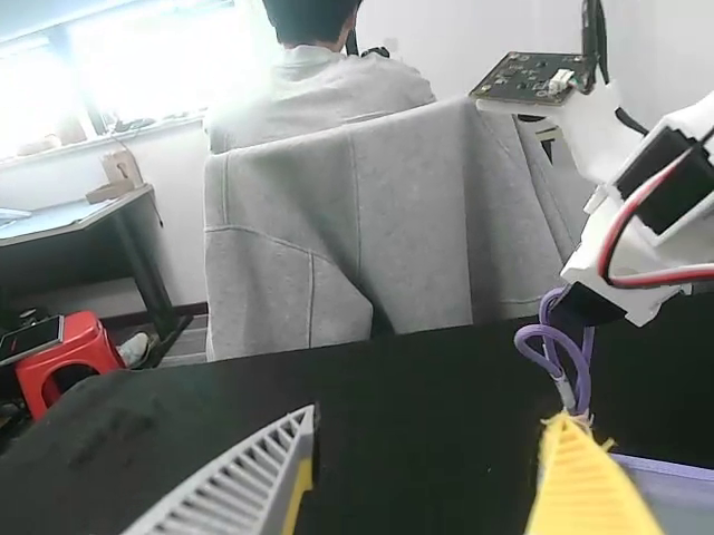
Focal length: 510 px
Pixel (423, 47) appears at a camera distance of 1.97 metres.
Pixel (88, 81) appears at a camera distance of 2.43 metres.
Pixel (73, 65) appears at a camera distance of 2.41 metres.
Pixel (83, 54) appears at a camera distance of 2.38 metres.
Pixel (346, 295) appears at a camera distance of 0.81 metres.
